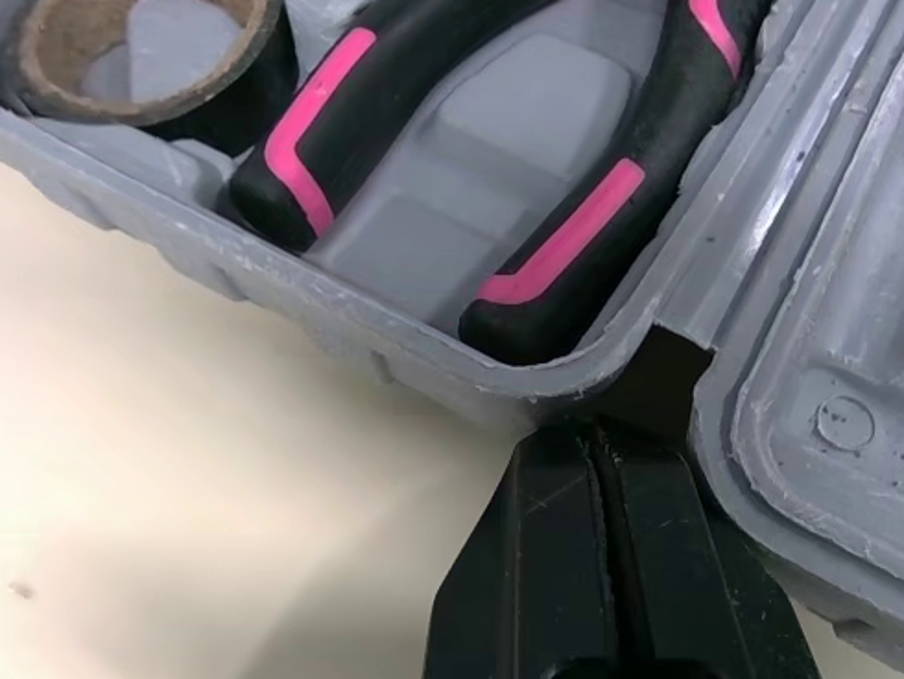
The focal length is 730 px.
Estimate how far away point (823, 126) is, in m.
0.10
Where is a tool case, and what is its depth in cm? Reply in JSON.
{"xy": [866, 285], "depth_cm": 9.7}
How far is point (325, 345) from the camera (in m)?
0.09
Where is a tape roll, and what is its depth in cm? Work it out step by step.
Position in the image: (74, 21)
Endpoints: (22, 9), (296, 63)
Size in the image = sqrt((296 - 22)^2 + (63 - 9)^2) = 279 px
Actual size: about 4.1 cm
Distance = focal length * actual size / size in the image = 730 * 4.1 / 279 = 10.7 cm
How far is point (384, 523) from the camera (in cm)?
9.7
